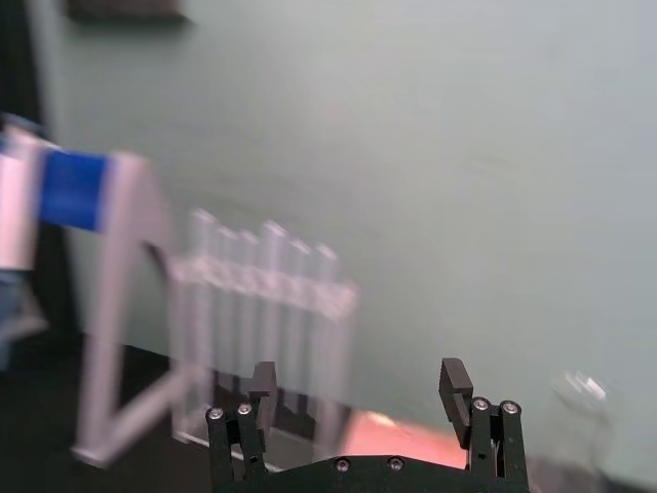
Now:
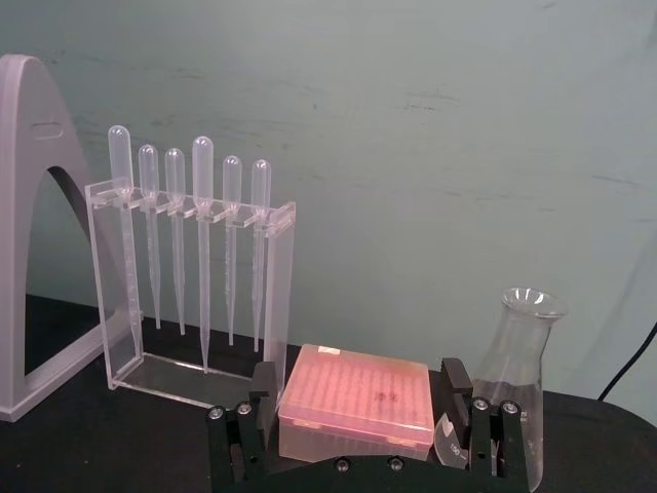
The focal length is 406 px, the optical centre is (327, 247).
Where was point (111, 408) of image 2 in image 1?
[181, 460]
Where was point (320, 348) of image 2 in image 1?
[373, 416]
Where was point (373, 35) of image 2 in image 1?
[427, 106]
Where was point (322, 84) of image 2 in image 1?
[378, 151]
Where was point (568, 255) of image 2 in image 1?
[632, 320]
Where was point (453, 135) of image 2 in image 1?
[506, 198]
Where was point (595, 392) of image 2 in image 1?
out of view
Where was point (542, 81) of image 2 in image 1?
[598, 148]
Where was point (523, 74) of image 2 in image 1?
[577, 141]
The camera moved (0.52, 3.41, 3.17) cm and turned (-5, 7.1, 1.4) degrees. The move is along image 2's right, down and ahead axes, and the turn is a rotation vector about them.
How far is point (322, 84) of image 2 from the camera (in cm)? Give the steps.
Match in image 1: (378, 151)
Lens distortion: small
With the camera's turn undone = (378, 151) rotated by (5, -7.1, -1.4) degrees = (325, 113)
Disparity in y = 113 - 84 = 29 px
Pixels from centre = 113 - 247 = -134 px
Depth = (focal length * move down - pixels from centre * move ahead) / disparity = (406 * 3.41 - (-134) * 3.17) / 29 = (1384.46 - (-424.78)) / 29 = 1809.24 / 29 = 62.4 cm
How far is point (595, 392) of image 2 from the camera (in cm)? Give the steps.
Match in image 1: out of view, so can't triangulate
Estimated depth ~ 75.1 cm
